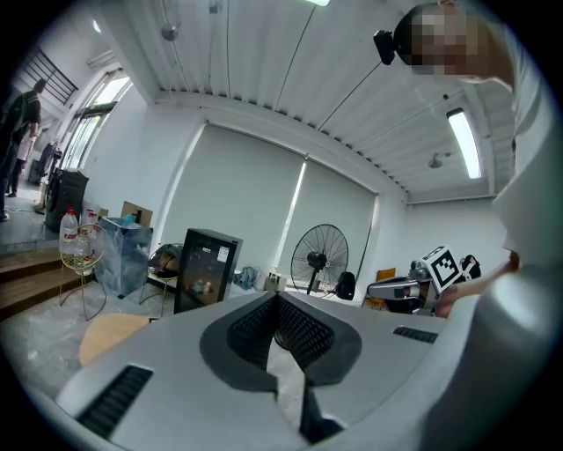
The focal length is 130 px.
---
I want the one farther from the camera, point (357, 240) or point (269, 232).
point (357, 240)
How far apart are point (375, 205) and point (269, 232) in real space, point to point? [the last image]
2.31 m
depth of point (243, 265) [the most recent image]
1.88 m
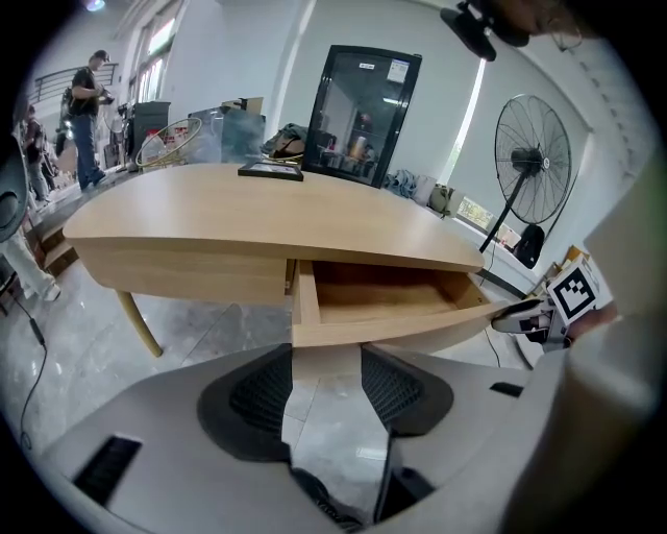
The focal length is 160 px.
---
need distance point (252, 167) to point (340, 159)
0.43 m
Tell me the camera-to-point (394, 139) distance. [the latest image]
0.50 m
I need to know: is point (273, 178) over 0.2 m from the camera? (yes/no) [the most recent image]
yes
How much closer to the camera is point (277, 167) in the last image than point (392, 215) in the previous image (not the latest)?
1.93 m
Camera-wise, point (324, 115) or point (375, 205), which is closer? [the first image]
point (324, 115)
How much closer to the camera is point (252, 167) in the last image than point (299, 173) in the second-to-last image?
1.71 m
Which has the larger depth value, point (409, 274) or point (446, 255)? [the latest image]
point (409, 274)
